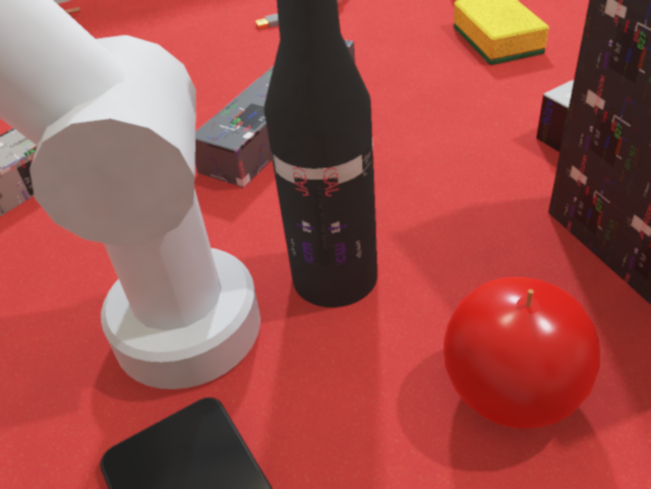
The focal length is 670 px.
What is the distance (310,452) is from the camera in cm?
36.9

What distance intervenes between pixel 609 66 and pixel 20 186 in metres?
0.448

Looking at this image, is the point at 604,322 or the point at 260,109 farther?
the point at 260,109

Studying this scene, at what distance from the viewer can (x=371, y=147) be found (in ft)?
1.258

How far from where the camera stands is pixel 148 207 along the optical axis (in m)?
0.318

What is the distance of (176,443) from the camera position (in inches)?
14.59

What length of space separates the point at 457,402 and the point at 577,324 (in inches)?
3.46

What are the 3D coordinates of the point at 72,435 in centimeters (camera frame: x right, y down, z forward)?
(-14.7, 11.1, 38.9)

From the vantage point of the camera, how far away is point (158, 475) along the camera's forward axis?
1.173 feet

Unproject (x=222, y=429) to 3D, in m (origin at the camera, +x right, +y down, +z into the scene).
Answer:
(-0.058, 0.104, 0.375)

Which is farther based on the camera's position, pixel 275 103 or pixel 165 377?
pixel 165 377

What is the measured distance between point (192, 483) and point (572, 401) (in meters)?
0.199

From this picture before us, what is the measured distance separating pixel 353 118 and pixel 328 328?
0.145 metres

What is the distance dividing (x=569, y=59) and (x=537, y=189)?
0.209 metres

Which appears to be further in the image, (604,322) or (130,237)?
(604,322)

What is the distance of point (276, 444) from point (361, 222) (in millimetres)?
138

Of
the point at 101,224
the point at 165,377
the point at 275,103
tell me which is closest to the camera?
the point at 101,224

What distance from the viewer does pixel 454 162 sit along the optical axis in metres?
0.549

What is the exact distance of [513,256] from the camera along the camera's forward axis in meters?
0.466

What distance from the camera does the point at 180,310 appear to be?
1.267ft

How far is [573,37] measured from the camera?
0.685m

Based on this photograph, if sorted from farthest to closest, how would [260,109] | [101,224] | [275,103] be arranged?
[260,109] > [275,103] > [101,224]

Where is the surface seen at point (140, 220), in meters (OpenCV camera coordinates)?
(-0.089, -0.012, 0.323)
